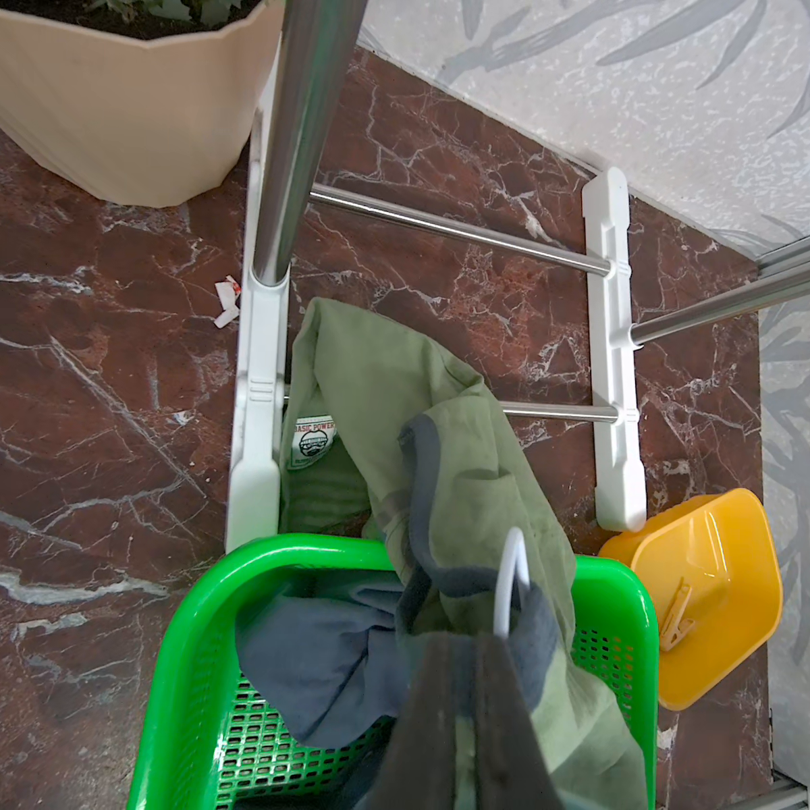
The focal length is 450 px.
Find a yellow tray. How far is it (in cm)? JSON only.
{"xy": [701, 555], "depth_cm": 57.6}
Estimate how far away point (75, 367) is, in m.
0.310
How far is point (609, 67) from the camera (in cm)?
47.7
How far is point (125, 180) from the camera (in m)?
0.290
